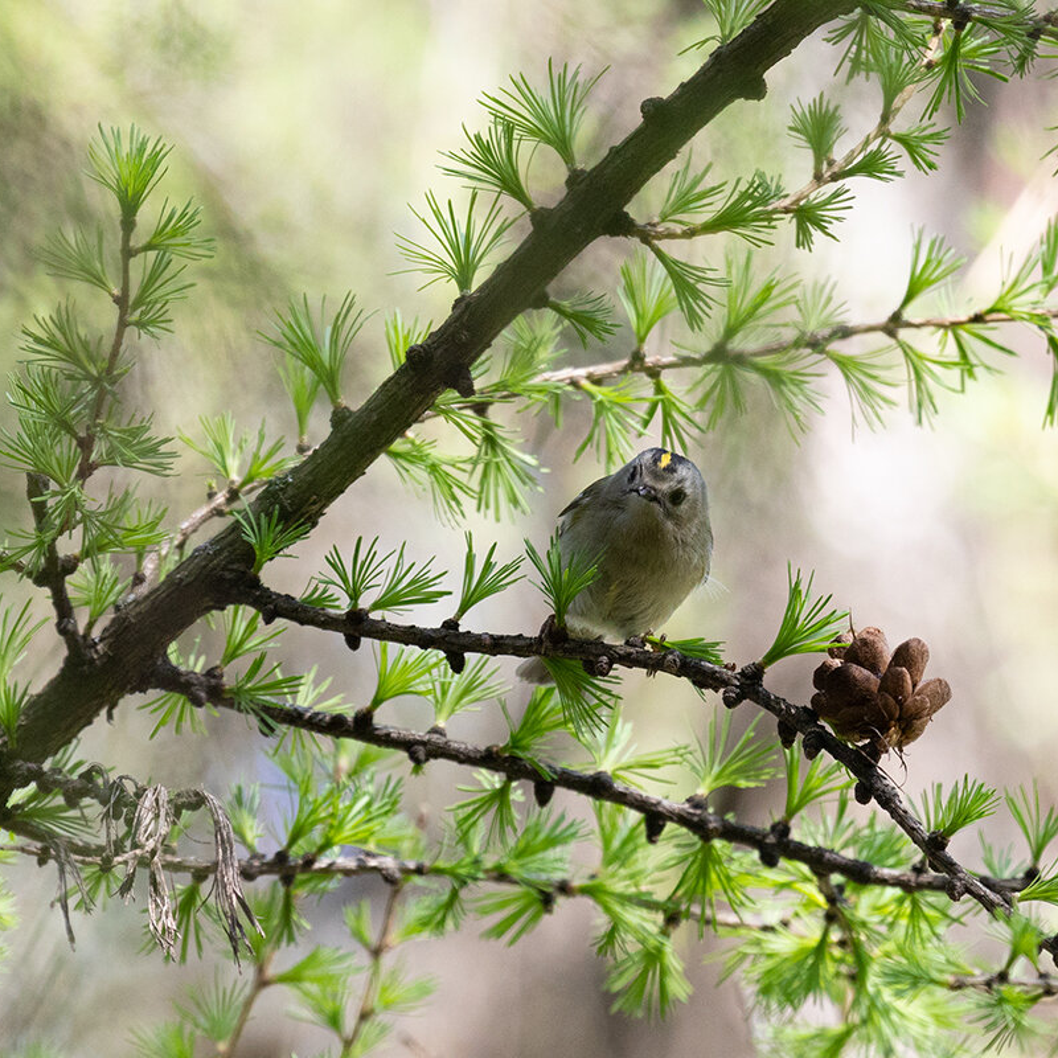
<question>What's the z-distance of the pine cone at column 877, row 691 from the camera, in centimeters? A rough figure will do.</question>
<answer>Its depth is about 49 cm.</answer>
